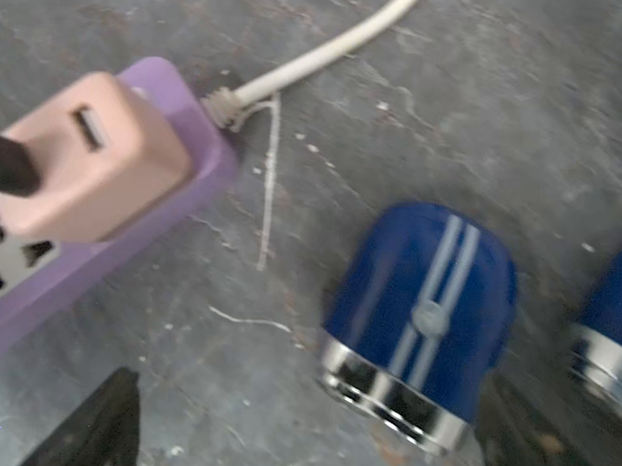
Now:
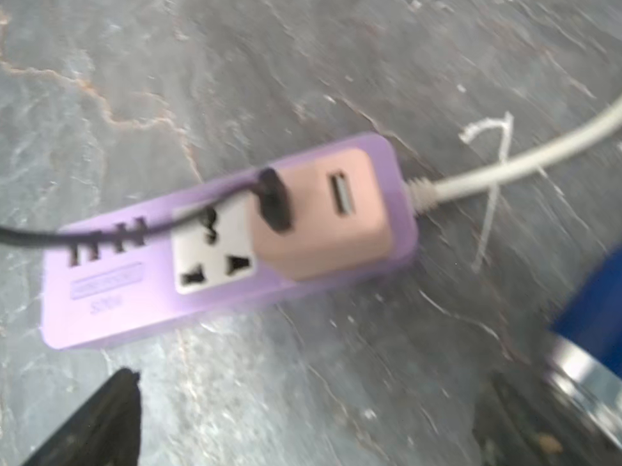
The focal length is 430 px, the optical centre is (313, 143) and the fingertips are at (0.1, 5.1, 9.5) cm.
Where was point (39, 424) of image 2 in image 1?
out of view
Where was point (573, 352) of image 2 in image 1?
[337, 346]
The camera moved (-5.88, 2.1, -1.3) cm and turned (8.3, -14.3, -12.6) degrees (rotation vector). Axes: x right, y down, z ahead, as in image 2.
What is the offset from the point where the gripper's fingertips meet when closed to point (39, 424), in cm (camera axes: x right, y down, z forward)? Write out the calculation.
Match in image 1: out of view, so can't triangulate
Depth ≈ 19.2 cm
Right of the camera ≈ -12.2 cm
Down from the camera ≈ 11.7 cm
Offset = (right, down, depth) − fingertips = (-12.2, 11.7, 19.2) − (0.1, 5.1, 9.5) = (-12.3, 6.6, 9.7) cm
Is that point where the fingertips would close? no
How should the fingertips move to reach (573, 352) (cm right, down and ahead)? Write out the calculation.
Match in image 1: (337, 346)
Lens distortion: small
Without the rotation = (337, 346) rotated by (-8.3, 14.3, 12.6) degrees = (396, 450)
Disparity in x = 396 − 573 = -177 px
Pixels from centre = 396 − 313 = 83 px
Depth = (focal length × move right − pixels from centre × move ahead) ÷ disparity = (430 × (-5.88) − 83 × (-1.3)) ÷ (-177) = (-2528.4 − (-107.9)) ÷ (-177) = -2420.5 ÷ (-177) = 13.7 cm
Right of the camera ≈ 8.3 cm
Down from the camera ≈ 6.2 cm
Offset = (right, down, depth) − fingertips = (8.3, 6.2, 13.7) − (0.1, 5.1, 9.5) = (8.2, 1.1, 4.2) cm
Is that point where the fingertips would close? no
